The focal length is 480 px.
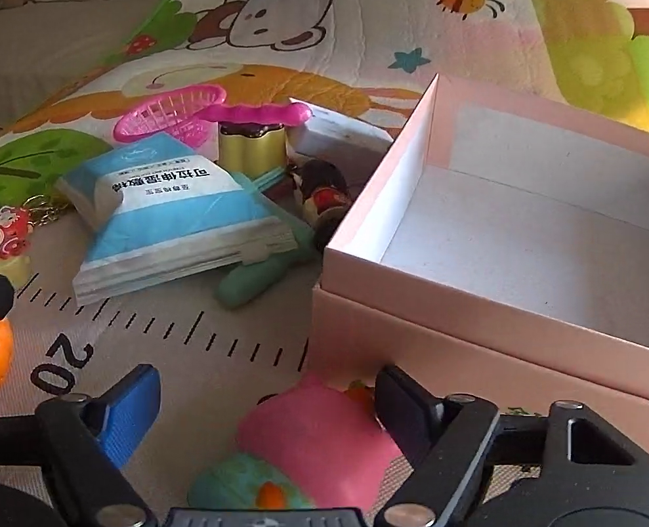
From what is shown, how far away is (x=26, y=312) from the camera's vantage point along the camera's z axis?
0.674ft

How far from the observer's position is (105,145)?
1.092 ft

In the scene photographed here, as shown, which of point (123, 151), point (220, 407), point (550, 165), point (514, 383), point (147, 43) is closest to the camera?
point (514, 383)

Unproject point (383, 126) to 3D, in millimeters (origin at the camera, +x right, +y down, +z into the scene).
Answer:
(47, -105, 369)

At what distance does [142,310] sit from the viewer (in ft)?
0.703

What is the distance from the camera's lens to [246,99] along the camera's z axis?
0.402 meters

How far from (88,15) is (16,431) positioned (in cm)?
129.1

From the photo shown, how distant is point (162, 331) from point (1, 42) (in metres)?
1.180

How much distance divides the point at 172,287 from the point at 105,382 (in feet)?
0.196

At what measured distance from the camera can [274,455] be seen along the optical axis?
134mm

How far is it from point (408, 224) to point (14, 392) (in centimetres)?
21.5

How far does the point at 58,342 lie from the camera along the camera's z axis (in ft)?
0.636

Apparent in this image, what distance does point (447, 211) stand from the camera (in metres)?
0.280

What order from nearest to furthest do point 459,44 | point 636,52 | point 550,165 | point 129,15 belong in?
point 550,165 < point 636,52 < point 459,44 < point 129,15

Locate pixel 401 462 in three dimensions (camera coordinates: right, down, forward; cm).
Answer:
(2.9, 7.1, 16.5)

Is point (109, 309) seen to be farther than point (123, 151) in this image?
No

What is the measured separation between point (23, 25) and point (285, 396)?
138.0 centimetres

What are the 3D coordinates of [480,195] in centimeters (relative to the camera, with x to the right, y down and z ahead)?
(9.9, -4.2, 29.6)

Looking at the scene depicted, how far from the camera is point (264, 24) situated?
625 mm

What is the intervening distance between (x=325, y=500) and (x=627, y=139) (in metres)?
0.265

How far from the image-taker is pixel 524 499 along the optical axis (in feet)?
0.196

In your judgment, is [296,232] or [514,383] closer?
[514,383]

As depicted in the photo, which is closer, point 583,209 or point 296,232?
point 296,232
